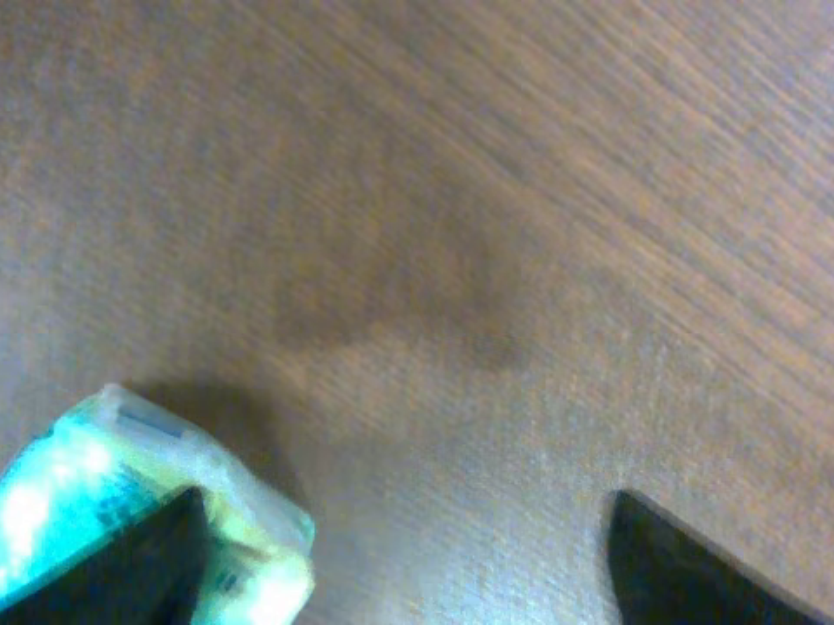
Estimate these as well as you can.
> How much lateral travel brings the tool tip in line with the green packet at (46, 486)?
56mm left
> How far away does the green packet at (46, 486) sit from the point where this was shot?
87mm
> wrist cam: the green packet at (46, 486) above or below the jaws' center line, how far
10mm up
